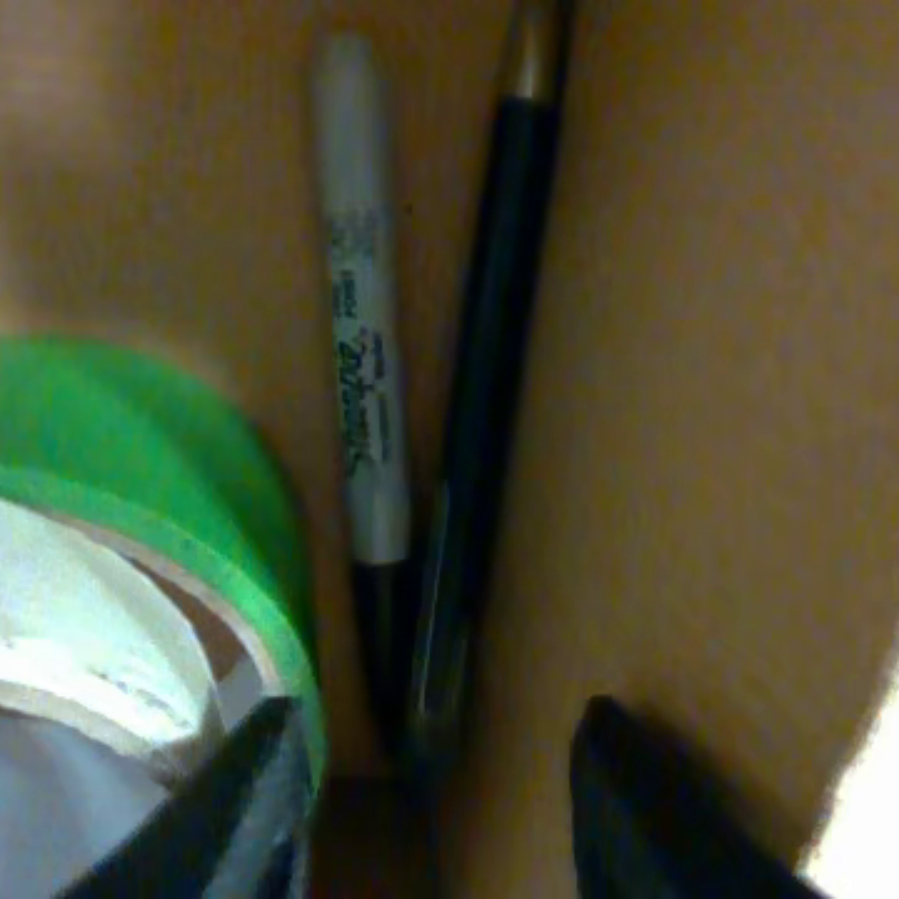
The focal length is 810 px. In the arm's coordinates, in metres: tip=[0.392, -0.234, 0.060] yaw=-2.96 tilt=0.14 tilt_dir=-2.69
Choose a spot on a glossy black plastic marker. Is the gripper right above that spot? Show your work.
Glossy black plastic marker: pixel (498, 290)
Spot straight below the gripper: (403, 499)
Offset right in the picture ≈ 0.017 m
Offset up in the picture ≈ 0.039 m
Picture right, in the arm's axes = (cos(yaw), sin(yaw)) = (cos(-2.96), sin(-2.96)) = (-0.984, -0.181)
Picture up, in the arm's axes = (-sin(yaw), cos(yaw)) = (0.181, -0.984)
Move = offset right × picture right + offset up × picture up = 0.017 × (-0.984, -0.181) + 0.039 × (0.181, -0.984) = (-0.010, -0.041) m
New position = tip + move = (0.392, -0.234) + (-0.010, -0.041) = (0.382, -0.275) m
Length of the move = √((-0.010)² + (-0.041)²) = 0.042 m
Lined up (within 0.02 m)? 0.042 ≥ 0.02, so no
